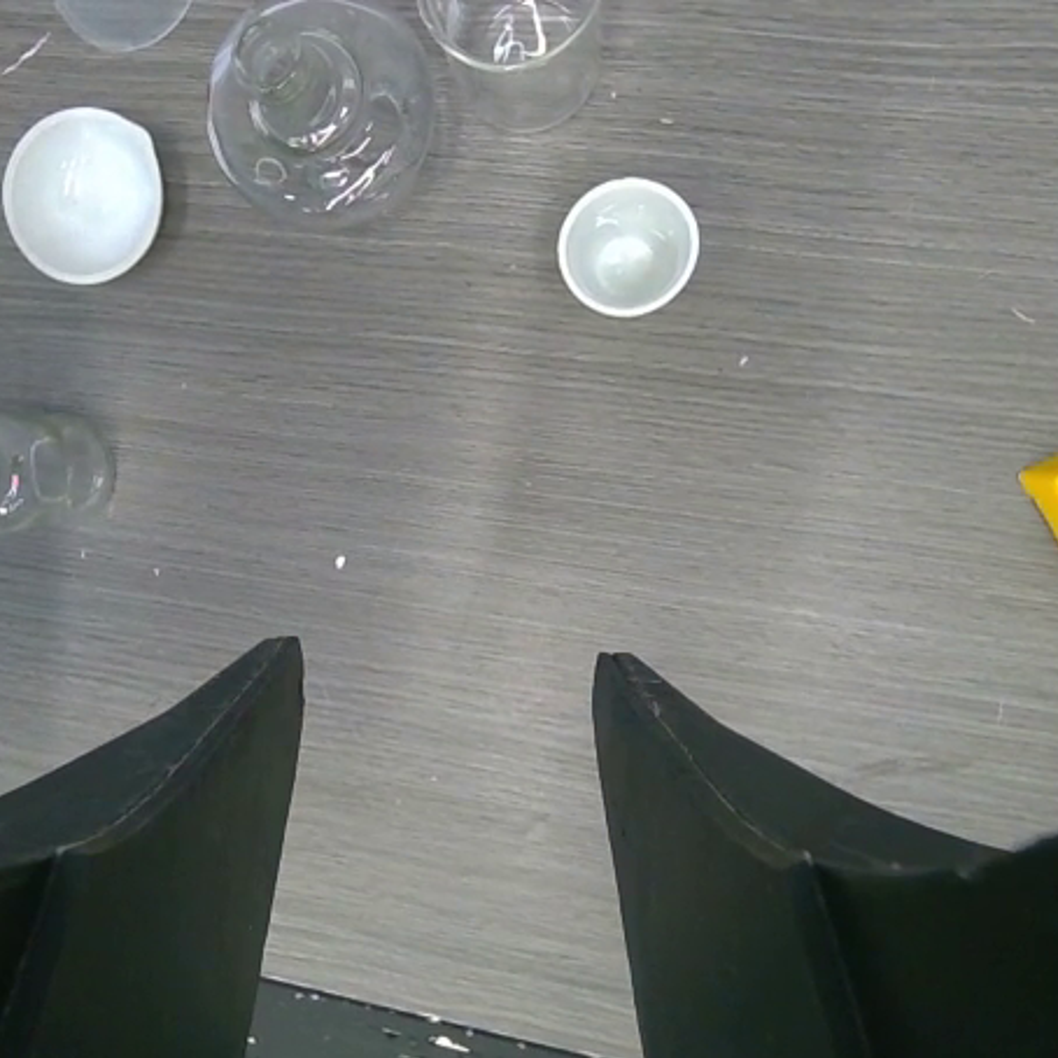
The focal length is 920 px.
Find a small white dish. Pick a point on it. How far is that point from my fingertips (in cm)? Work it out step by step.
Where the fingertips would meet: pixel (443, 668), depth: about 14.9 cm
Small white dish: pixel (80, 187), depth: about 35.1 cm
Forward = object depth - fingertip depth = 35.1 - 14.9 = 20.2 cm
Right of the fingertips: about -14.4 cm
Down from the fingertips: about -16.2 cm
Distance = sqrt(forward^2 + right^2 + down^2) = sqrt(20.2^2 + (-14.4)^2 + (-16.2)^2) = 29.6 cm
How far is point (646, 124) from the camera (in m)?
0.330
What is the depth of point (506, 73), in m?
0.272
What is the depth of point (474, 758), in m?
0.372
